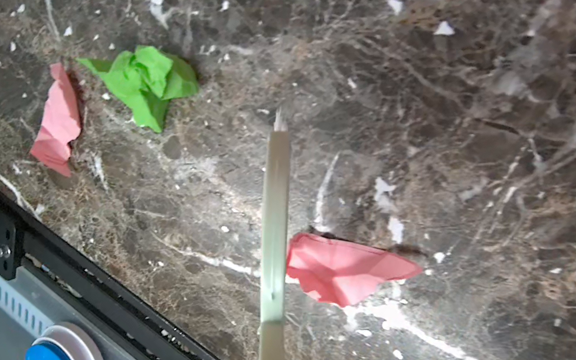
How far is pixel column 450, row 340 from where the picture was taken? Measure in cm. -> 23.4
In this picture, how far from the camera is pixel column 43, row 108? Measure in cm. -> 35.0
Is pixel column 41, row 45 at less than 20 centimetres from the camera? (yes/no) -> No
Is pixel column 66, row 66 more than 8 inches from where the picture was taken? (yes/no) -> Yes
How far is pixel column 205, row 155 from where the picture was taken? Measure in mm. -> 290
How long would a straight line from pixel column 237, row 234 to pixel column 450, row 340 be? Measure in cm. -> 15.4
